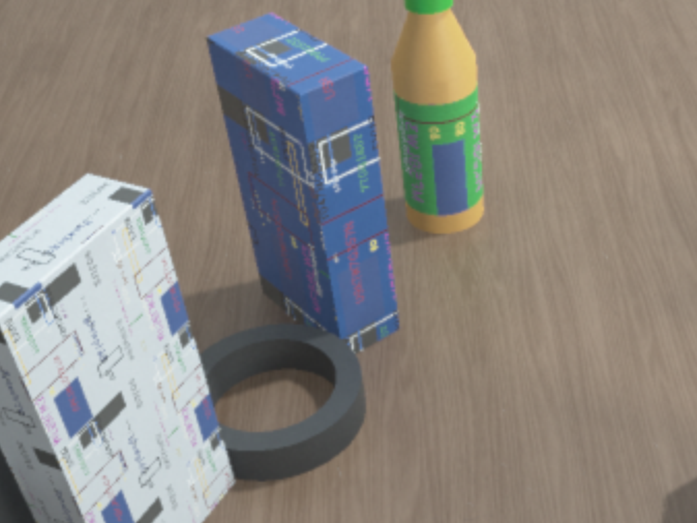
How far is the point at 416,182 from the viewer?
2.490 feet

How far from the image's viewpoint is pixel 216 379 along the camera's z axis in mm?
661

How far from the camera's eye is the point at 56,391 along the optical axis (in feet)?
1.561

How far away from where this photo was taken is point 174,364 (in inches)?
21.36

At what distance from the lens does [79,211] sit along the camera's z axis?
49.2cm

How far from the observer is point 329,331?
0.680m

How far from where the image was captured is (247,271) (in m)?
0.766

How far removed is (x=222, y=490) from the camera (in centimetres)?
60.3
